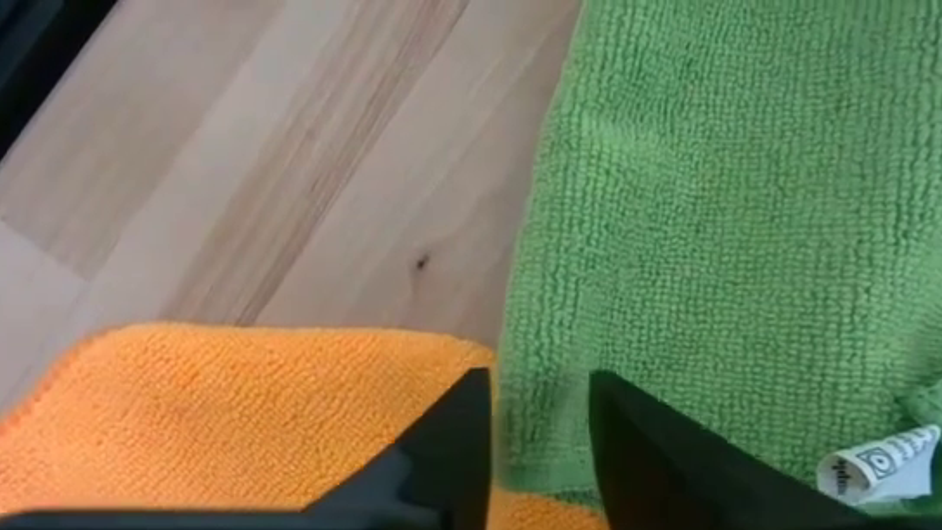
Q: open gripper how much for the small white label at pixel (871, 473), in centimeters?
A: Somewhere near 1.2 cm.
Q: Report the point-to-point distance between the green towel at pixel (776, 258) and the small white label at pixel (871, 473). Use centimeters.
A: approx 4.7 cm
